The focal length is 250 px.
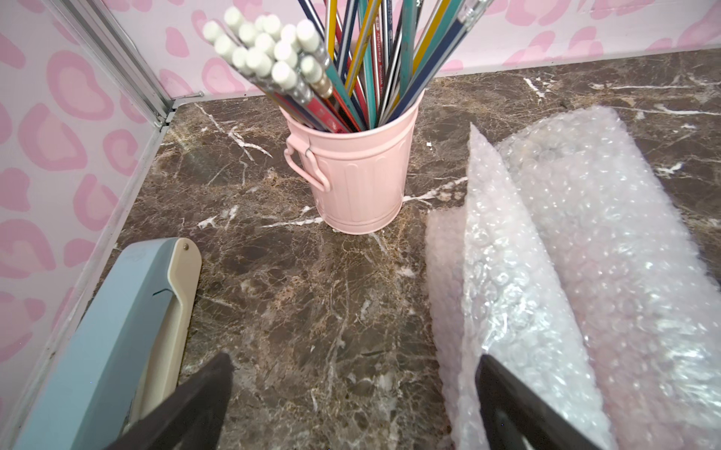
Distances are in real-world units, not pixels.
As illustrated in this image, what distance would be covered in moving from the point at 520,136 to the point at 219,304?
10.71 inches

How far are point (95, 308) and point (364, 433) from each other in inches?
7.72

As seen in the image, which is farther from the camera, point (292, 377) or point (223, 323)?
point (223, 323)

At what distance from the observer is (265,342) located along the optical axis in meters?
0.20

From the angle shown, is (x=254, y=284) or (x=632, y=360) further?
(x=254, y=284)

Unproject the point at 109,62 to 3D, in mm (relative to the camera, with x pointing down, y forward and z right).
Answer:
(-197, 325, -313)

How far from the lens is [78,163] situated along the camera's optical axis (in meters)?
0.30

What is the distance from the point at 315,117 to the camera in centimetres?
12.1

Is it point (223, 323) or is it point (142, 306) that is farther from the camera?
point (223, 323)

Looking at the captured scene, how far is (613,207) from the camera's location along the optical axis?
147 mm

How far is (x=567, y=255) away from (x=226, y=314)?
0.25 metres

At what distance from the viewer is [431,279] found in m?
0.20

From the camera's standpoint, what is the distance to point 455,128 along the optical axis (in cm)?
29.5

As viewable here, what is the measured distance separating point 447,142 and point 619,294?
0.644 feet

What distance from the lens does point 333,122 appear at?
0.429 feet

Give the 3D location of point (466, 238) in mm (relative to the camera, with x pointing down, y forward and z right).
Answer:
(8, 148, 67)

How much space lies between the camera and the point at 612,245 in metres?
0.14
